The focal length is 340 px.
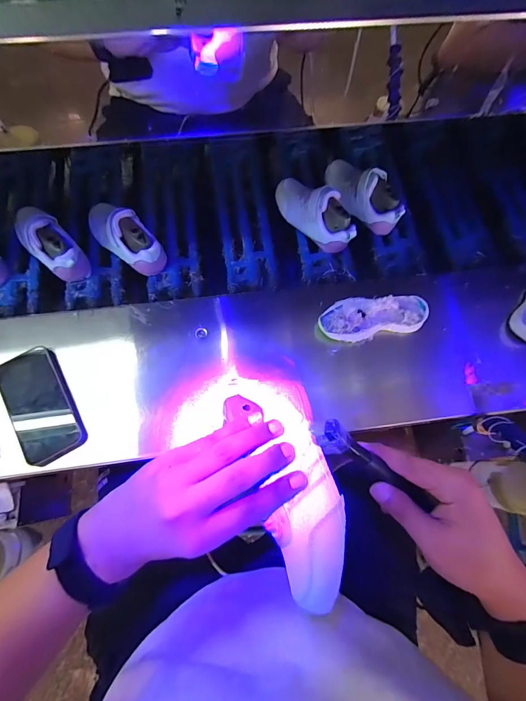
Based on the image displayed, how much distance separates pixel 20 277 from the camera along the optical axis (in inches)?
23.96

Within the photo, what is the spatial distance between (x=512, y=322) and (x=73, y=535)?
66.0 cm

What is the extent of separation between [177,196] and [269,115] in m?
0.470

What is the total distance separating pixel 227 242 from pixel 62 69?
102.7 centimetres

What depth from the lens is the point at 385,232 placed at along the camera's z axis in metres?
0.655

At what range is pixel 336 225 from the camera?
0.592 m

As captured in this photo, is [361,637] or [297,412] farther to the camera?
[361,637]

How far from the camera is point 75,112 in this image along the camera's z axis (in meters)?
1.176

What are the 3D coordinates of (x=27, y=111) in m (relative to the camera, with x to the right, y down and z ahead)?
(-0.762, -0.775, 1.093)

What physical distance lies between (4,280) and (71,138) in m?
0.906

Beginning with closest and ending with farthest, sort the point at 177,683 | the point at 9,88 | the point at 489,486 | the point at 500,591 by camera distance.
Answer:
the point at 500,591 → the point at 177,683 → the point at 489,486 → the point at 9,88

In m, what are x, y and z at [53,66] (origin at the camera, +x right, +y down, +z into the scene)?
(-0.668, -0.904, 1.074)

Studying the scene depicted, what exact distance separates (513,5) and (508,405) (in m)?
0.721

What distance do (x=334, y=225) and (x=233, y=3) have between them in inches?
12.82

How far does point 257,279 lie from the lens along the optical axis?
0.616m

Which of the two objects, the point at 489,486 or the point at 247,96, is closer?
the point at 489,486

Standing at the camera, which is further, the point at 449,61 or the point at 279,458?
the point at 449,61

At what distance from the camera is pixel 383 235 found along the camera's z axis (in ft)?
2.160

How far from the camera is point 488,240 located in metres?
0.674

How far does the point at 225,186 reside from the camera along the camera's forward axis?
2.266 feet

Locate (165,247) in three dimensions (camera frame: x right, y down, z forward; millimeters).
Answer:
(-184, -194, 636)

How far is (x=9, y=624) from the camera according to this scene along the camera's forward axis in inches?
10.13

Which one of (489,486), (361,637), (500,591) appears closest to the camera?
(500,591)
